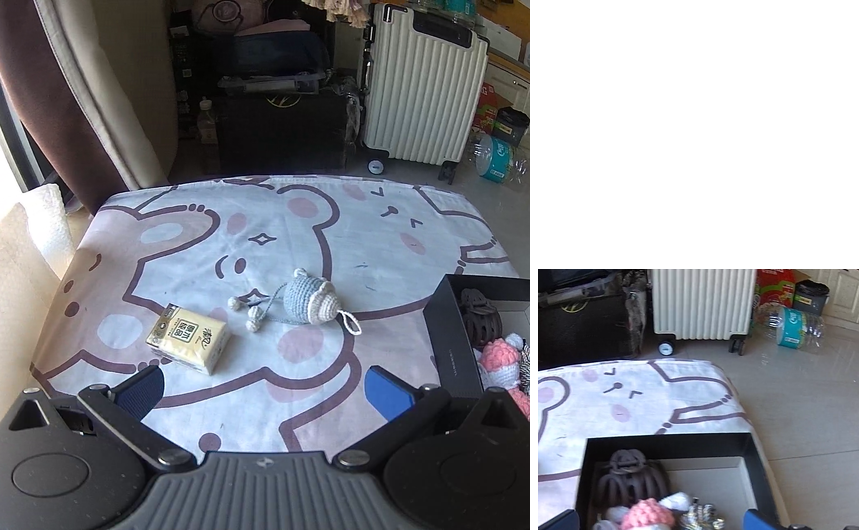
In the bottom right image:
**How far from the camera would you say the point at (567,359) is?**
765 millimeters

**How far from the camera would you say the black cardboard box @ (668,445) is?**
298 millimeters

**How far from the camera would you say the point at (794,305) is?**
1167 millimeters

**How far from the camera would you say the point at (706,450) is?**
315 millimeters

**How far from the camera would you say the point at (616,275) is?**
791 millimeters

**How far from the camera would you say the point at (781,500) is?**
341 millimeters

